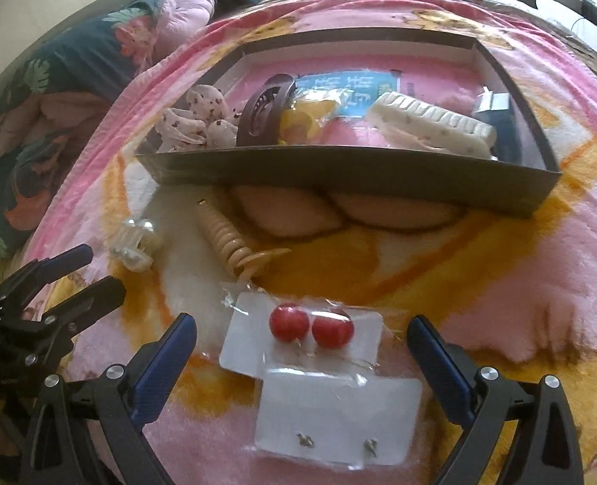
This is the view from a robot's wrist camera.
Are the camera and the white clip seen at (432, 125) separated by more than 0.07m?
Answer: yes
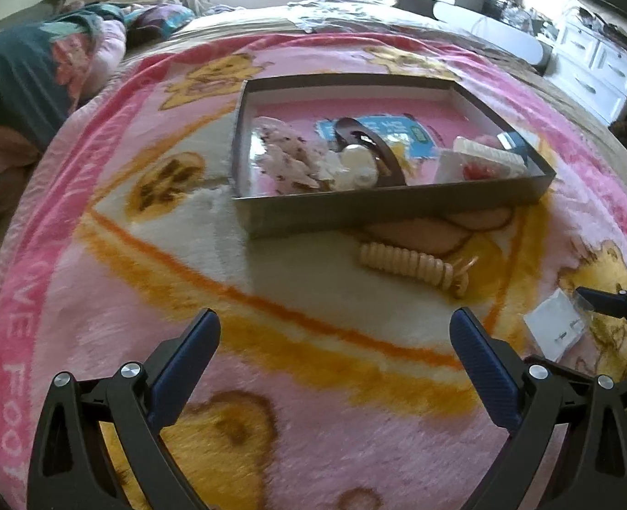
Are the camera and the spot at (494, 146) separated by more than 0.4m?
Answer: no
